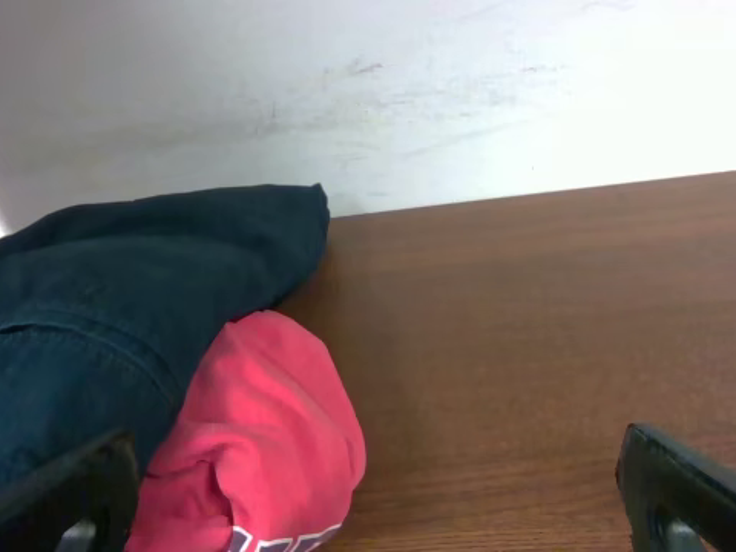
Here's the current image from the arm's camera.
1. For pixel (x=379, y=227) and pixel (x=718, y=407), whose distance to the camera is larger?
Pixel (x=379, y=227).
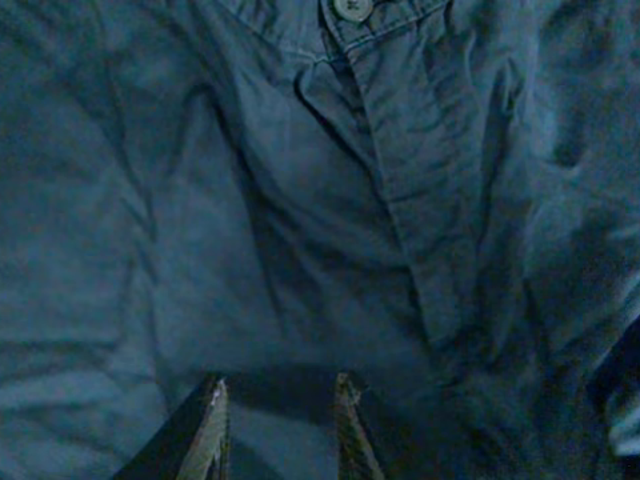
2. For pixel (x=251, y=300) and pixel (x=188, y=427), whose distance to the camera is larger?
Pixel (x=251, y=300).
